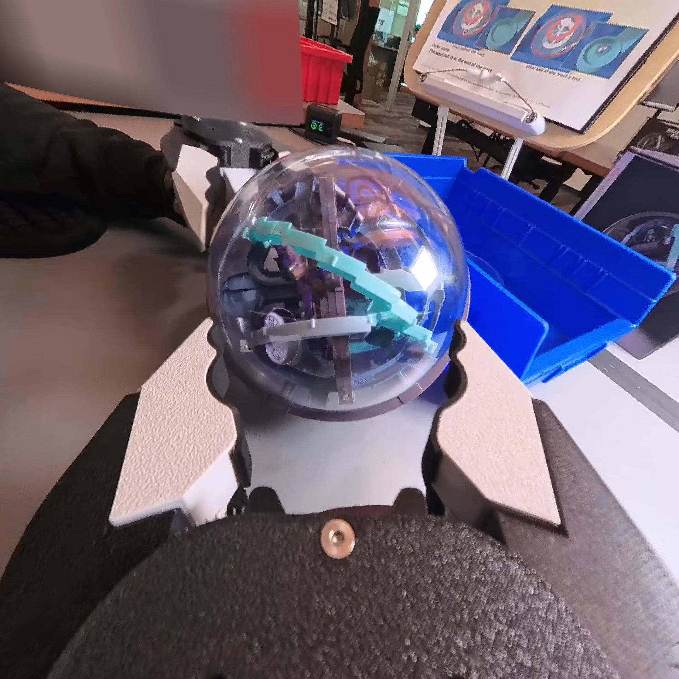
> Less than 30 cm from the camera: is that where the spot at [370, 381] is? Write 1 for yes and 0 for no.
1
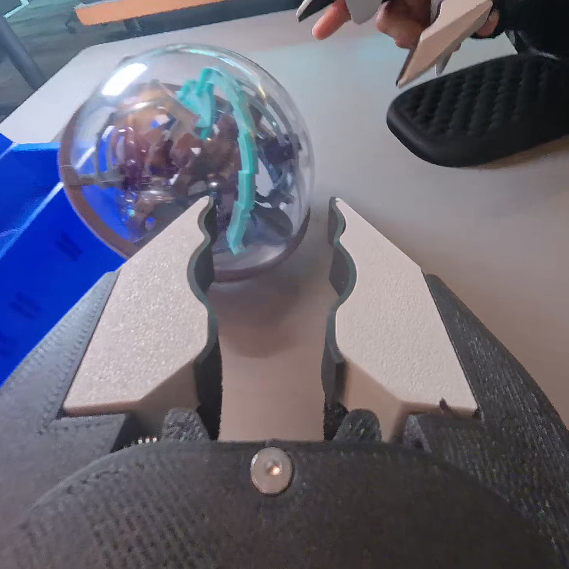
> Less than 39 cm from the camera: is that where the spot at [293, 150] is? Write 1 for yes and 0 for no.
1
